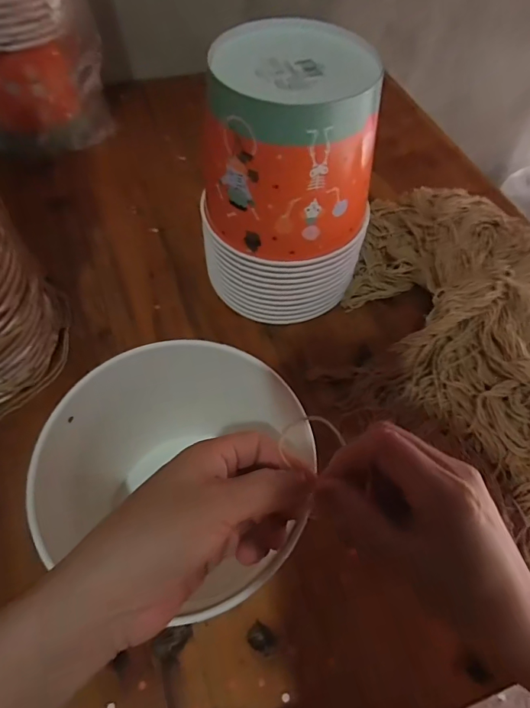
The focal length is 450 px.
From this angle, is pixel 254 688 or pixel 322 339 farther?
pixel 322 339

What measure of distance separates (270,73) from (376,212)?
24.3 cm

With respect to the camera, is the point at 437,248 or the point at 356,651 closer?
the point at 356,651

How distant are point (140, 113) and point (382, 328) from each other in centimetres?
49.4

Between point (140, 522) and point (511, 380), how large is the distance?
310 mm

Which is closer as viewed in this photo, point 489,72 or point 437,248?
point 437,248

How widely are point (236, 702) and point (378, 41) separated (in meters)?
0.966

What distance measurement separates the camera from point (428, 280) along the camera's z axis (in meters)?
0.493

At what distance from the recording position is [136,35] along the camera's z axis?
686 mm

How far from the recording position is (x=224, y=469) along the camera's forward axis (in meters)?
0.237

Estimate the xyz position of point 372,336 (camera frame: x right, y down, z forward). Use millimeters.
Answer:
(112, -19, 470)

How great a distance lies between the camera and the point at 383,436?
226 mm

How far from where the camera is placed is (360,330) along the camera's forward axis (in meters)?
0.475

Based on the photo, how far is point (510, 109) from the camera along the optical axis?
103.1 centimetres

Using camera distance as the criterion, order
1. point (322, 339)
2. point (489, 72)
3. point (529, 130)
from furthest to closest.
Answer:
point (529, 130) → point (489, 72) → point (322, 339)

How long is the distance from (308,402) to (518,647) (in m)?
0.250

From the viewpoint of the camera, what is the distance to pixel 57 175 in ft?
1.917

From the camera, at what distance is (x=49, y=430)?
0.271m

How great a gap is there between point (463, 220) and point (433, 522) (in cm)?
35.2

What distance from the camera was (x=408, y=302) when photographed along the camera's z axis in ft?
1.657

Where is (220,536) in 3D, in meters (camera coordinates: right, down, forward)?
(-0.020, 0.081, 0.201)

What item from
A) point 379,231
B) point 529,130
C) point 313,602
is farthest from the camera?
point 529,130

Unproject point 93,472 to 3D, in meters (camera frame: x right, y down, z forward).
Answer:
(-0.120, 0.083, 0.316)
